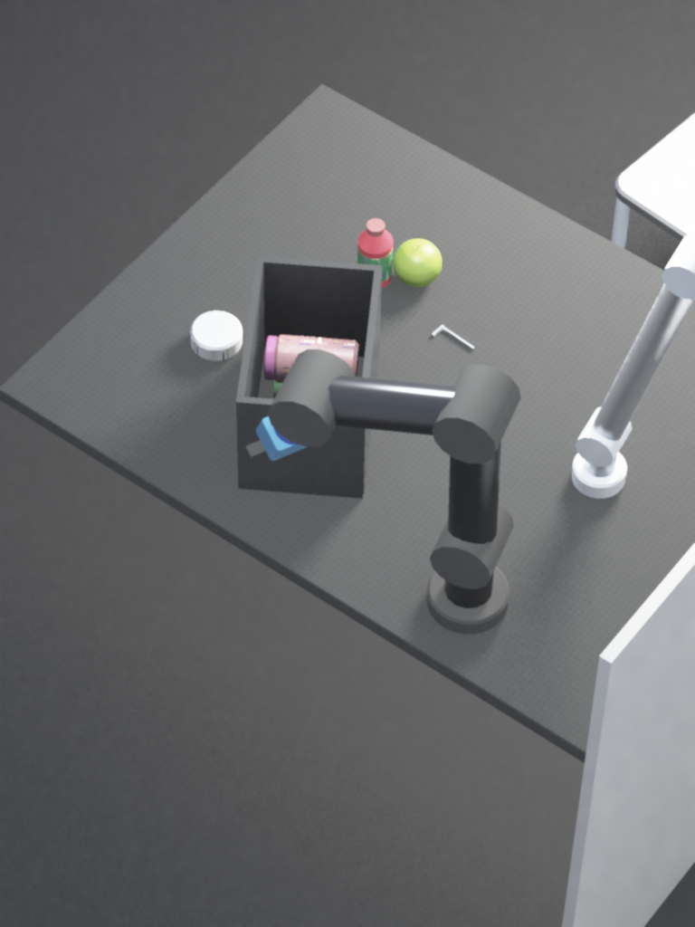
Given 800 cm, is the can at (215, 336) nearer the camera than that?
Yes.
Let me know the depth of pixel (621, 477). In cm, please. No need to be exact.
484 cm.
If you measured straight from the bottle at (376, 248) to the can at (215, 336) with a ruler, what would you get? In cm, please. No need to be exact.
31 cm.
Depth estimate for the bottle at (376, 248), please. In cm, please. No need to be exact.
505 cm.
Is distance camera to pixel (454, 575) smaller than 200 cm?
No.
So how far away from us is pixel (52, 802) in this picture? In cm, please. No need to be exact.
551 cm.
